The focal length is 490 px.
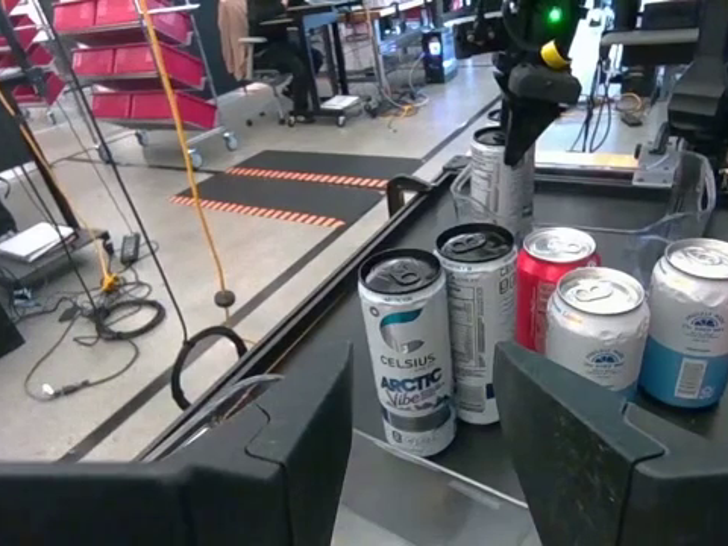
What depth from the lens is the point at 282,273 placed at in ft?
7.602

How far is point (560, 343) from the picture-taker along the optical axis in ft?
1.046

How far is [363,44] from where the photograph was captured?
4.868 meters

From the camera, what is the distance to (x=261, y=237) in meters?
2.697

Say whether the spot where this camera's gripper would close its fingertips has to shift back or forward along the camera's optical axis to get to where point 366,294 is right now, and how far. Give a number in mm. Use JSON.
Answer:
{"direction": "forward", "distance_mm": 199}

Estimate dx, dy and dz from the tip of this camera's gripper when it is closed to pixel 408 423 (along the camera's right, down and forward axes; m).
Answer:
(0.017, 0.087, 0.238)

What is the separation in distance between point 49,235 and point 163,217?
2.116 feet

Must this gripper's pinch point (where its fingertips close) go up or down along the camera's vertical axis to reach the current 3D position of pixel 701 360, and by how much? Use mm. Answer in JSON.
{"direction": "down", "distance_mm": 42}

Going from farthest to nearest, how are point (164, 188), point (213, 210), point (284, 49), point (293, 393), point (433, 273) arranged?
point (284, 49) → point (164, 188) → point (213, 210) → point (433, 273) → point (293, 393)

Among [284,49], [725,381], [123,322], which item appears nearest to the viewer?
[725,381]

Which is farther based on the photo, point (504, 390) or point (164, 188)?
point (164, 188)

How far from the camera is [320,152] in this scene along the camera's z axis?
12.351ft

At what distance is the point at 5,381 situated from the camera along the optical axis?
197.1 centimetres

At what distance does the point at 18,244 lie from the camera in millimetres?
2659

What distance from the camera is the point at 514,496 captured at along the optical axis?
0.328m

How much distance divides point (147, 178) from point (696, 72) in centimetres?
397.6

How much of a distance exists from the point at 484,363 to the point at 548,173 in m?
0.541

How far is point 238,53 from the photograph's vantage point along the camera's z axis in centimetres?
415.0

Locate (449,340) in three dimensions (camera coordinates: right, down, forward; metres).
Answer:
(0.058, 0.046, 0.331)

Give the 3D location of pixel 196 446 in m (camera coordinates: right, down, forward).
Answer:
(-0.021, 0.022, 0.062)

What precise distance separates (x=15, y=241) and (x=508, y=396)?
10.503 feet

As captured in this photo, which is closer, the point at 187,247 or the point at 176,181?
the point at 187,247

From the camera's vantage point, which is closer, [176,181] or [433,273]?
[433,273]

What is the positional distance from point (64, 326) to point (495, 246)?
241.8 centimetres

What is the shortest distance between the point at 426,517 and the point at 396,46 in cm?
513.1

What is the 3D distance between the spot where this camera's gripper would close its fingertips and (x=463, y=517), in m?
0.262

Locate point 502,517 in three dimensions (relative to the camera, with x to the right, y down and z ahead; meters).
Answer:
(0.092, 0.162, 0.317)
